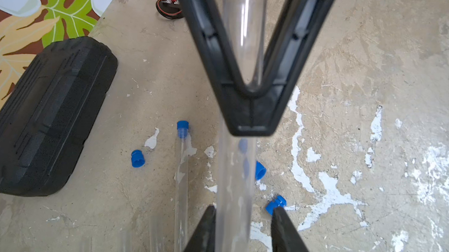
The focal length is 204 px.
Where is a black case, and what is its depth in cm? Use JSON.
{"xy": [40, 119], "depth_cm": 29.2}
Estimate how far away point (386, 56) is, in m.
0.257
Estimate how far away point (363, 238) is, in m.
0.188
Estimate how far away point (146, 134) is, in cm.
31.1
